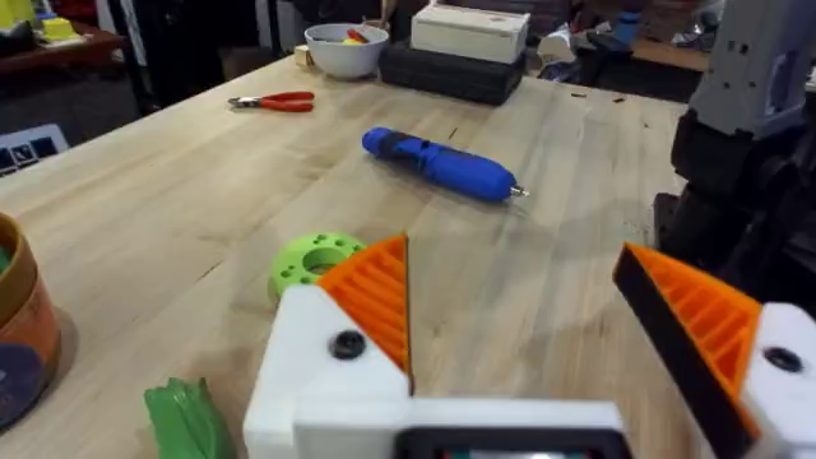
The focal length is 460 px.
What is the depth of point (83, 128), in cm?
267.0
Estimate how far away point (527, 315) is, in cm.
39.7
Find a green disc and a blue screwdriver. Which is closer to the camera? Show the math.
Green disc: at (319, 250), depth ≈ 42.3 cm
Blue screwdriver: at (472, 174), depth ≈ 52.0 cm
Depths: 42.3 < 52.0
Closer to the camera: green disc
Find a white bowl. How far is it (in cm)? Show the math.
Pixel: (347, 61)
Edge pixels: (310, 51), (380, 51)
Size in the image = 380 - 310 = 70 px
Actual size ≈ 12.4 cm
Distance = focal length * actual size / size in the image = 460 * 12.4 / 70 = 81.5 cm
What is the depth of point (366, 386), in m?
0.120
